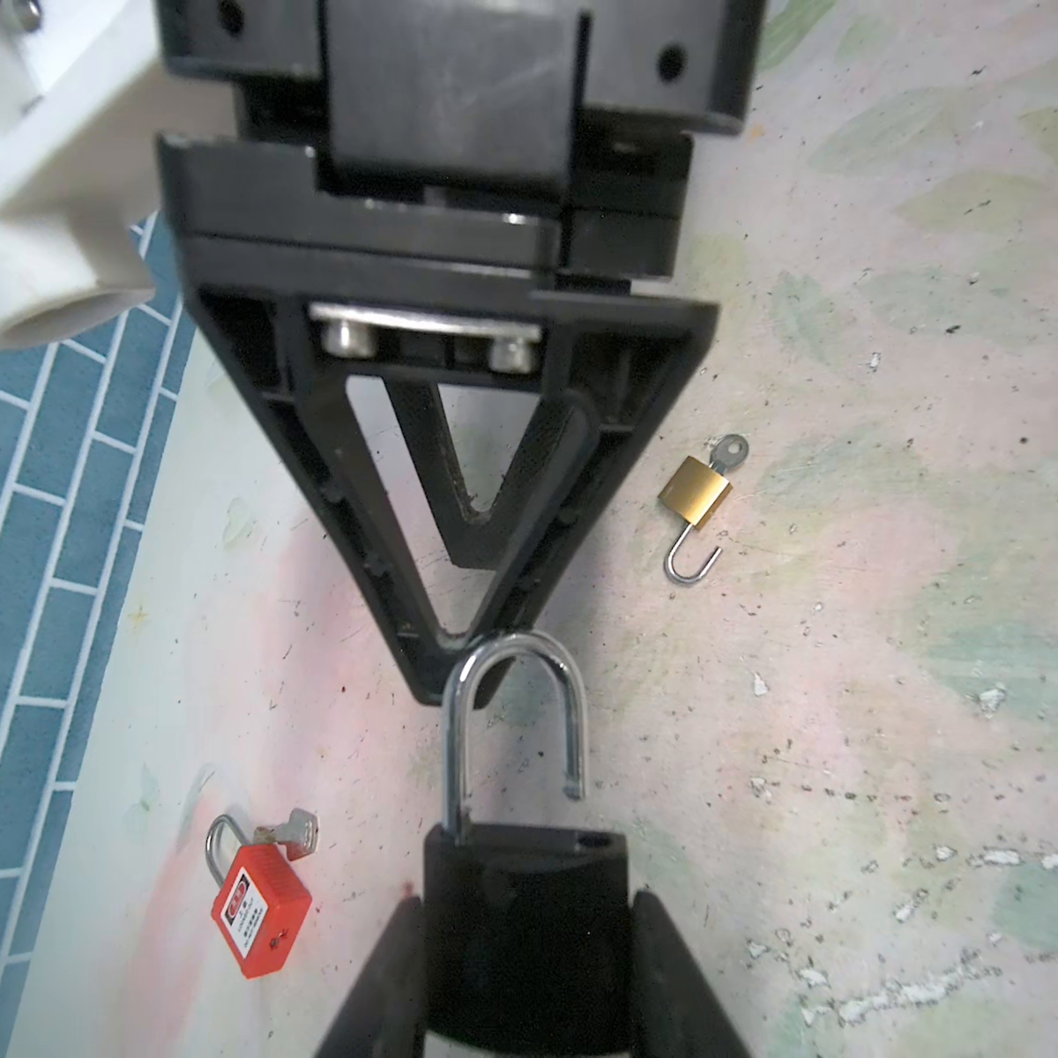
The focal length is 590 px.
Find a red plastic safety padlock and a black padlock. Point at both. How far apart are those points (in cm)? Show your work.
Red plastic safety padlock: pixel (262, 905), depth ≈ 29.1 cm
Black padlock: pixel (526, 890), depth ≈ 8.6 cm
Difference across the image ≈ 16.8 cm
Depth difference = 29.1 - 8.6 = 20.5 cm
Straight-line distance = sqrt(difference across the image^2 + depth difference^2) = sqrt(16.8^2 + 20.5^2) = 26.5 cm
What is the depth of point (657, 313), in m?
0.072
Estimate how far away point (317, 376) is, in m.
0.080
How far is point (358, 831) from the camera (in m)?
0.294
